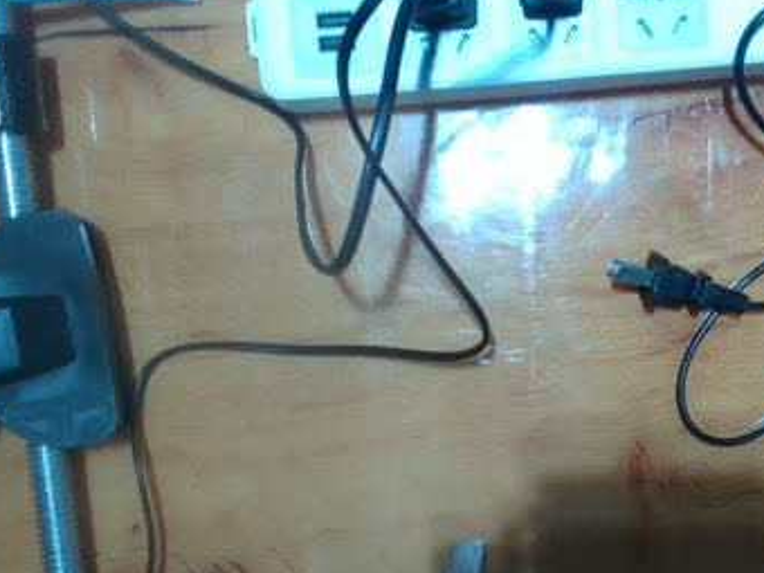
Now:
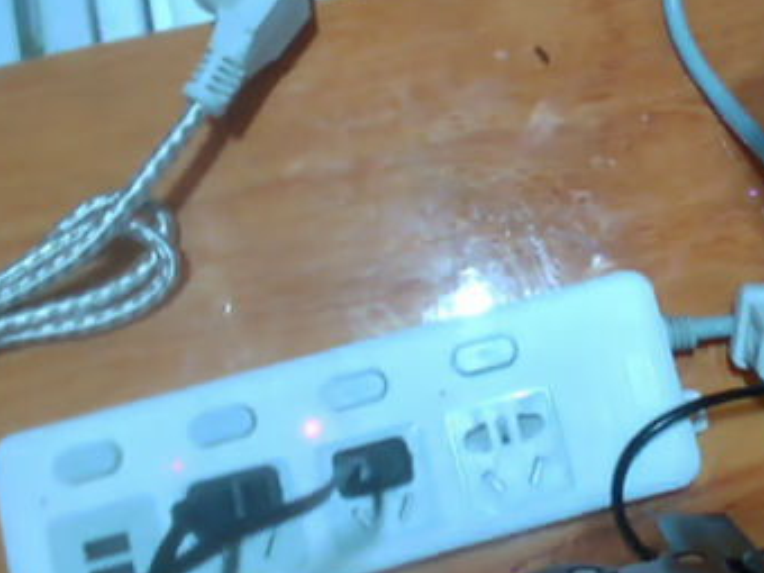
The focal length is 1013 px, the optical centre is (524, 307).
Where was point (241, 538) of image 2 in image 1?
[440, 31]
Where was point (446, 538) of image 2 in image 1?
[598, 65]
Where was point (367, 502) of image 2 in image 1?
[542, 24]
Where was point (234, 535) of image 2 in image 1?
[437, 27]
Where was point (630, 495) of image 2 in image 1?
[749, 58]
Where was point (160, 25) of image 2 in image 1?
out of view
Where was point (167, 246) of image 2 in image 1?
out of view
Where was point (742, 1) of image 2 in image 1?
out of view
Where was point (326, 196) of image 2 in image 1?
out of view
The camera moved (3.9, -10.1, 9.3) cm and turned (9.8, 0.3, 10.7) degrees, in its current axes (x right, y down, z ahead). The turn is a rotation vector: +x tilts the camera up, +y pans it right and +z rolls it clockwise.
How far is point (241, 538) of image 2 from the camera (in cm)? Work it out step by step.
Same point in image 1: (440, 31)
Lens distortion: small
Without the rotation = (440, 31) rotated by (-9.8, -0.3, -10.7) degrees = (405, 229)
Shift in y = 229 - 538 = -309 px
Pixels from centre = 229 - 307 = -78 px
Depth = (focal length * move down - pixels from centre * move ahead) / shift = (1013 * (-10.1) - (-78) * 9.3) / (-309) = (-10231.3 - (-725.4)) / (-309) = -9505.9 / (-309) = 30.8 cm
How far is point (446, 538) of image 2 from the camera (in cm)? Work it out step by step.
Same point in image 1: (598, 65)
Lens distortion: small
Without the rotation = (598, 65) rotated by (-9.8, -0.3, -10.7) degrees = (562, 233)
Shift in y = 233 - 538 = -305 px
Pixels from centre = 233 - 307 = -74 px
Depth = (focal length * move down - pixels from centre * move ahead) / shift = (1013 * (-10.1) - (-74) * 9.3) / (-305) = (-10231.3 - (-688.2)) / (-305) = -9543.1 / (-305) = 31.3 cm
